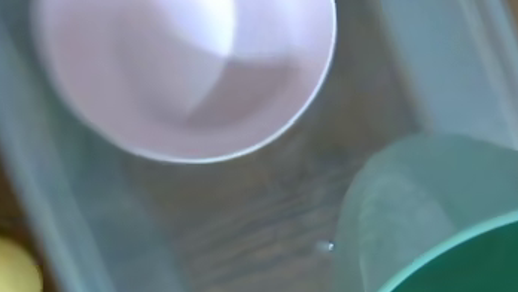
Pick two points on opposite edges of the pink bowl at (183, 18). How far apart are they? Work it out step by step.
Real span ≈ 12.6 cm
Edge pixels: (33, 23), (335, 23)
Apparent span = 335 − 33 = 302 px
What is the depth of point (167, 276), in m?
0.27
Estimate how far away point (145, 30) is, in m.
0.24
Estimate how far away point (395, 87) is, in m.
0.28
